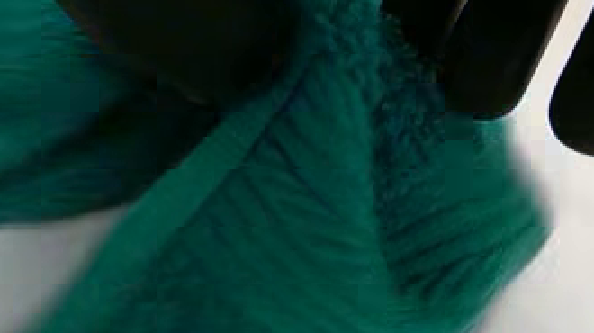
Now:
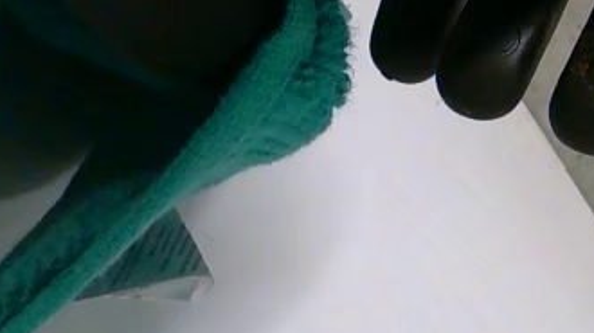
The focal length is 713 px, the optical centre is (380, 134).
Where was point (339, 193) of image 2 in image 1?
out of view
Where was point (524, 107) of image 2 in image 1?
out of view
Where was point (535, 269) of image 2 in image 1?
out of view
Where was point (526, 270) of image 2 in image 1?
out of view
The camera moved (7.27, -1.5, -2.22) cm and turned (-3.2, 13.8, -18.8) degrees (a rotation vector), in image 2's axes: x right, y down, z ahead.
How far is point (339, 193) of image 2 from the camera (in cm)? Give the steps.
Match in image 1: out of view, so can't triangulate
Depth ≈ 36.3 cm
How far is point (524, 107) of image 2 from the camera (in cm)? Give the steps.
Match in image 1: out of view, so can't triangulate
Depth ≈ 69.6 cm
